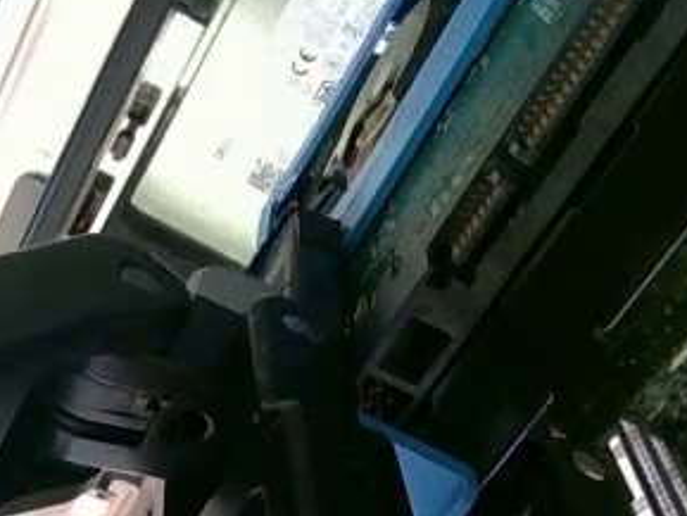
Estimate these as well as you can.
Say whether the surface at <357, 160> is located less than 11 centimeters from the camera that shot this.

No

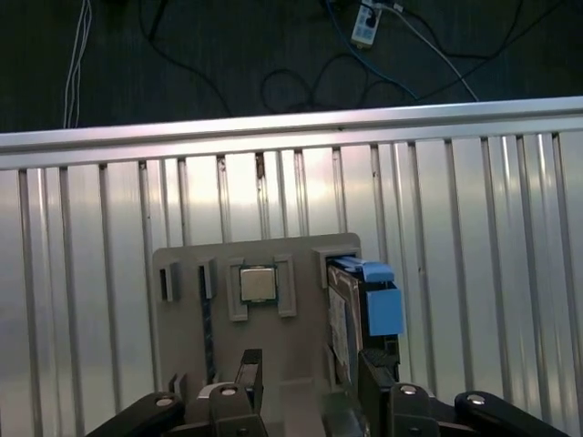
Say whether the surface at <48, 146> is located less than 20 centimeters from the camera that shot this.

No

